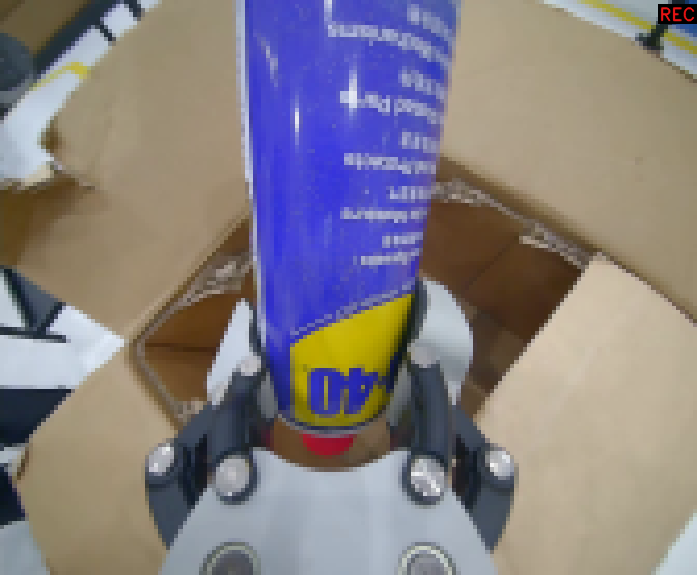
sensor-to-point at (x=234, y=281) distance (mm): 210
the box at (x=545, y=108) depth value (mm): 151
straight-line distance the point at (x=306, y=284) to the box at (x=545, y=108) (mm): 191
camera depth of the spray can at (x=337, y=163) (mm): 64
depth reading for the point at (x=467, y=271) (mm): 248
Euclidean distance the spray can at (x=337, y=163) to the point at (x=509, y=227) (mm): 148
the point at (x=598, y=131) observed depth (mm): 141
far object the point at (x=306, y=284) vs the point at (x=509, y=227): point at (x=509, y=227)
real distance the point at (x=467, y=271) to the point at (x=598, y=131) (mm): 136
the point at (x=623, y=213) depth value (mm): 137
